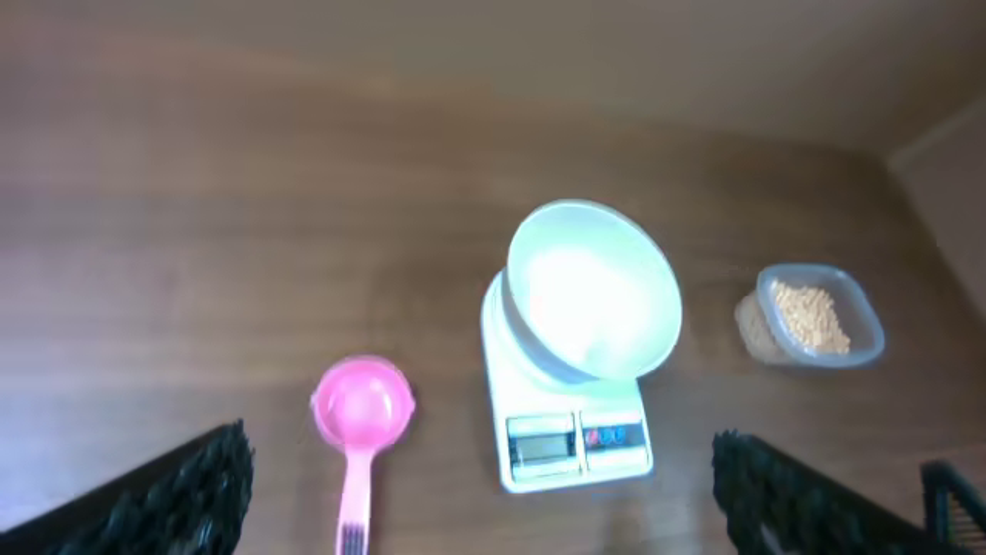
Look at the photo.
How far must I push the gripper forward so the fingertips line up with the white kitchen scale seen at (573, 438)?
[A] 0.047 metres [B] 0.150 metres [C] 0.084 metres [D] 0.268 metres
D

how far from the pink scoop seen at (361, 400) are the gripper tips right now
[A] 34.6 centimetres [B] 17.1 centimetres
A

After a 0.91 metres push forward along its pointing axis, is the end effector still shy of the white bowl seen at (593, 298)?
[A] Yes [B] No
B

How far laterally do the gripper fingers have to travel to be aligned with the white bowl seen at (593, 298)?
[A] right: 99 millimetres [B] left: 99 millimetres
A

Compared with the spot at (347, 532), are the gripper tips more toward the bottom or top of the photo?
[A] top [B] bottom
A

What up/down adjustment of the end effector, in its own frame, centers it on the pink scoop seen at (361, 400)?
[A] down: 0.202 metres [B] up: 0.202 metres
A

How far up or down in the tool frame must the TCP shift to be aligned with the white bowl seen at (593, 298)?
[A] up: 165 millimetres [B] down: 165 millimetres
B

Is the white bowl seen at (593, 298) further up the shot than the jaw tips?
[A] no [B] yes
B

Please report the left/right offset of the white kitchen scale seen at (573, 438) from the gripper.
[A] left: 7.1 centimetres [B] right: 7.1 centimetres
B

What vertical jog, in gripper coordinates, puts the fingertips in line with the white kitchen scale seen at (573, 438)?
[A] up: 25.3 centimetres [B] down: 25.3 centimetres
B

